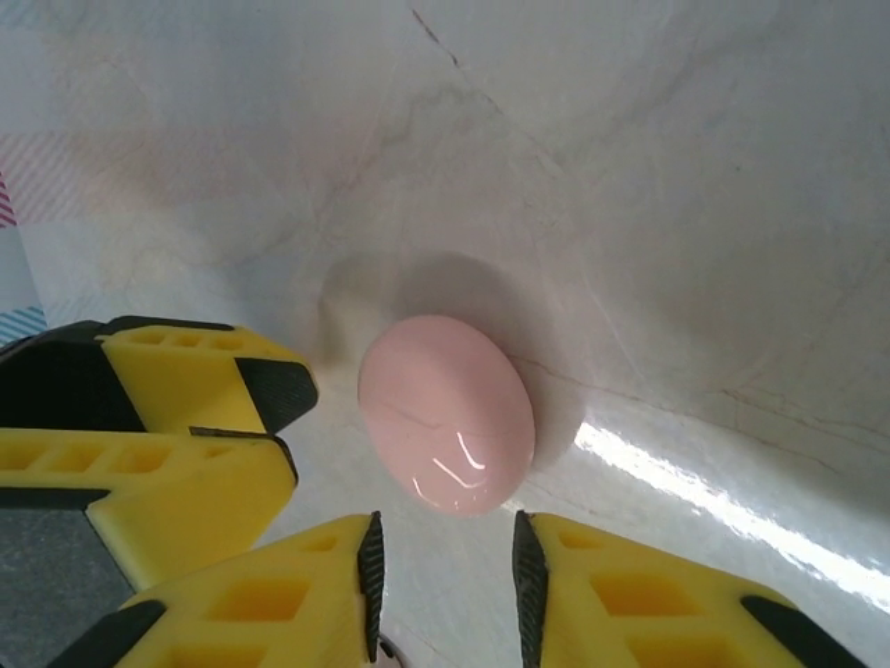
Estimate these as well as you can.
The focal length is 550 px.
- How much more forward travel do the fingers need to be level with the case? (Unit: m) Number only.
= 0.029
- How much do I need to move up or down, in my own frame, to center the gripper on the case? (Unit: m)
= 0.007 up
